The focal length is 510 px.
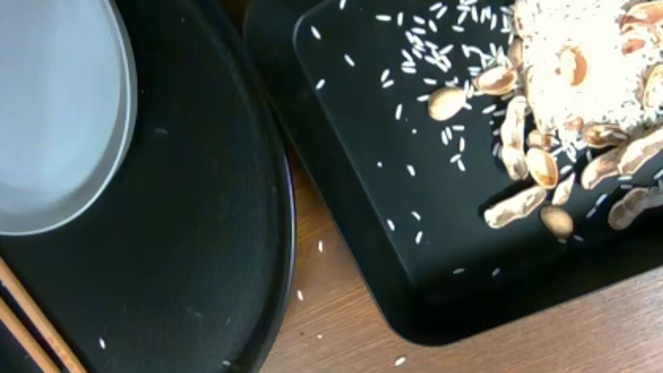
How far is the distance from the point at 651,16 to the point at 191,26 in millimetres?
227

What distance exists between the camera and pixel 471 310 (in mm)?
265

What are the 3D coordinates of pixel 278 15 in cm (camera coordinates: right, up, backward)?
(-2.6, 8.5, -26.5)

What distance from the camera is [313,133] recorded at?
10.64 inches

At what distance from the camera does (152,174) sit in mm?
310

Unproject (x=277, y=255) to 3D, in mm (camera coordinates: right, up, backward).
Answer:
(-30, -39, -294)

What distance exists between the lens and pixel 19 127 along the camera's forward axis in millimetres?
325

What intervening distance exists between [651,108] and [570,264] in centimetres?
8.5

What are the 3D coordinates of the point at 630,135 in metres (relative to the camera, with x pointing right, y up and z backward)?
(0.146, 0.025, -0.238)

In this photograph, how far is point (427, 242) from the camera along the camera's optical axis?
0.28m

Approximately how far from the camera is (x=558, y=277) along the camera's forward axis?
25.1 centimetres

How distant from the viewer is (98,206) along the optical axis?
323 millimetres

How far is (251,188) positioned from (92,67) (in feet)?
0.37

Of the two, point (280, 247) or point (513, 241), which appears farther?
point (280, 247)

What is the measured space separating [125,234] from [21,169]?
76 mm

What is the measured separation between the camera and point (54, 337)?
350 mm

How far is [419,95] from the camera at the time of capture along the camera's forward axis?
0.863 feet

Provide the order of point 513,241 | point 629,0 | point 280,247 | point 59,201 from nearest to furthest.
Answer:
point 629,0 < point 513,241 < point 280,247 < point 59,201

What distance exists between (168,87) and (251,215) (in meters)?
0.08

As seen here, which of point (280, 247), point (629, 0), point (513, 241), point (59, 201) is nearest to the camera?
point (629, 0)

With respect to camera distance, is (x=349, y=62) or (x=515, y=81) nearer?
(x=515, y=81)

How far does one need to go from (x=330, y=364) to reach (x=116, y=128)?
187 mm

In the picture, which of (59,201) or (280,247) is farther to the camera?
(59,201)
